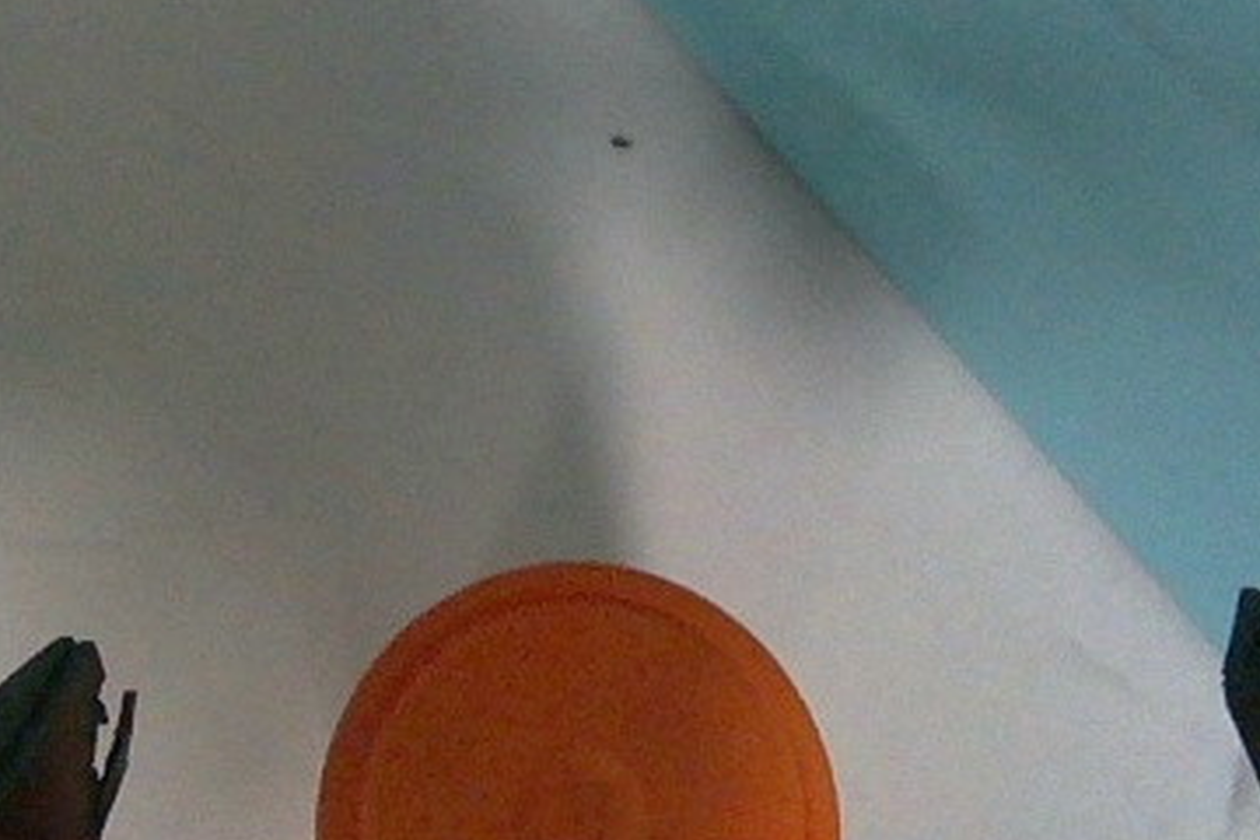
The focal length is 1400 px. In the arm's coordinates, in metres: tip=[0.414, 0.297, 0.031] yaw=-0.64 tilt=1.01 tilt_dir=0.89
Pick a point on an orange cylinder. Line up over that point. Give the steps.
Orange cylinder: pixel (582, 827)
Spot straight below the gripper: (570, 719)
Offset right in the image ~ 0.002 m
Offset up in the image ~ -0.009 m
Image right, in the arm's axes = (cos(yaw), sin(yaw)) = (cos(-0.64), sin(-0.64)) = (0.802, -0.597)
Image up, in the arm's axes = (-sin(yaw), cos(yaw)) = (0.597, 0.802)
Move = offset right * image right + offset up * image up = 0.002 * (0.802, -0.597) + (-0.009) * (0.597, 0.802) = (-0.004, -0.008) m
Target = tip + move = (0.414, 0.297) + (-0.004, -0.008) = (0.410, 0.289) m
Length of the move = sqrt((-0.004)**2 + (-0.008)**2) = 0.009 m
Lined up before the move (within 0.02 m)? 0.009 < 0.02, so yes
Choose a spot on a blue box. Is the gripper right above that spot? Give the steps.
Blue box: pixel (1058, 180)
Spot straight below the gripper: (570, 719)
Offset right in the image ~ 0.066 m
Offset up in the image ~ 0.074 m
Image right, in the arm's axes = (cos(yaw), sin(yaw)) = (cos(-0.64), sin(-0.64)) = (0.802, -0.597)
Image up, in the arm's axes = (-sin(yaw), cos(yaw)) = (0.597, 0.802)
Move = offset right * image right + offset up * image up = 0.066 * (0.802, -0.597) + 0.074 * (0.597, 0.802) = (0.097, 0.020) m
Target = tip + move = (0.414, 0.297) + (0.097, 0.020) = (0.511, 0.317) m
Length of the move = sqrt(0.097**2 + 0.020**2) = 0.099 m
Lined up (within 0.02 m)? 0.099 >= 0.02, so no
